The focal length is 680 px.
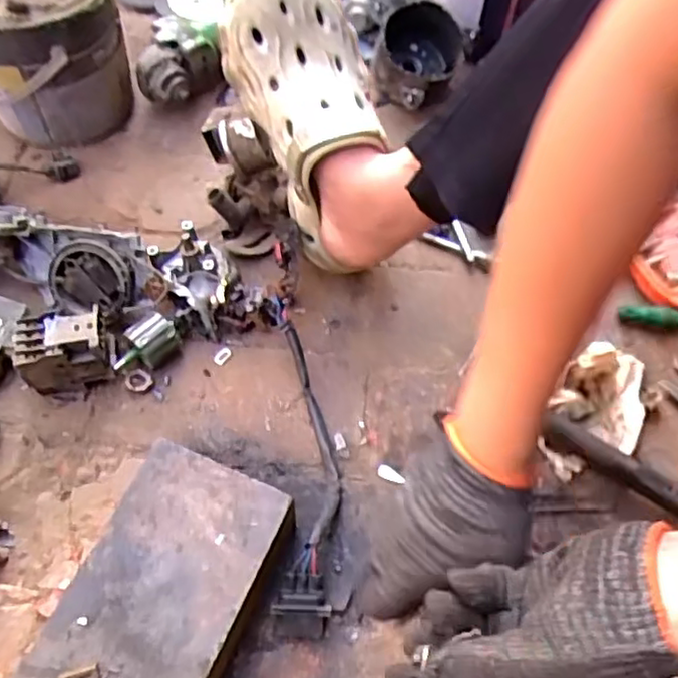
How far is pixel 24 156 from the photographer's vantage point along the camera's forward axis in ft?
2.379

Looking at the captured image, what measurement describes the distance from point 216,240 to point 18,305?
8.04 inches

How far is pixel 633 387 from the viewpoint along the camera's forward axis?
2.155ft

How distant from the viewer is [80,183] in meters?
0.720

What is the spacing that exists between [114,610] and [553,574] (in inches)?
11.98

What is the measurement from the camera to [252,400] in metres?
0.617

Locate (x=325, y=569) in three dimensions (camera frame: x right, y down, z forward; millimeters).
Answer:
(-11, 187, 550)

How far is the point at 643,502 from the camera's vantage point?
0.589 m

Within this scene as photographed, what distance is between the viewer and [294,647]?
0.520 metres

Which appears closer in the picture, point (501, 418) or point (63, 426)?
point (501, 418)

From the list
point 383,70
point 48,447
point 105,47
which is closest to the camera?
point 48,447

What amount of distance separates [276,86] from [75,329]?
0.840 feet

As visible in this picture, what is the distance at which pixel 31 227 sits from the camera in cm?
61.9

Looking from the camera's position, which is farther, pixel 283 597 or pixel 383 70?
pixel 383 70

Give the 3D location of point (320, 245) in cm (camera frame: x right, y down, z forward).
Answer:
(-1.7, -8.5, 61.9)

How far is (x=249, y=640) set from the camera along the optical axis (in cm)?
51.9

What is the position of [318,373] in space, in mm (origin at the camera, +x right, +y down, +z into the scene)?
(-19, 33, 637)

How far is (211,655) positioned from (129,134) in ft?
1.807

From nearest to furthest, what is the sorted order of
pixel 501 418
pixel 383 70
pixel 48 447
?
pixel 501 418
pixel 48 447
pixel 383 70

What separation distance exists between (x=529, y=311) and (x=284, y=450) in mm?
329

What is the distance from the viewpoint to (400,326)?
0.668m

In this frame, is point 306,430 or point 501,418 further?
point 306,430

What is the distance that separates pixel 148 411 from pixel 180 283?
4.77 inches
